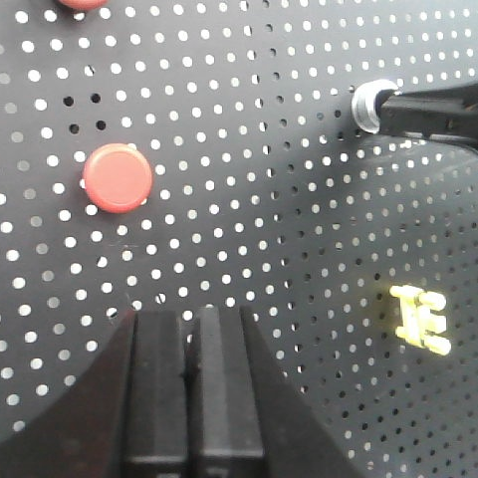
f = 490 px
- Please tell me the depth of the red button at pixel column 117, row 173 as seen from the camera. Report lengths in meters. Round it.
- ~0.28 m
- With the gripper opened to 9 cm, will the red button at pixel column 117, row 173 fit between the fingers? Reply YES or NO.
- YES
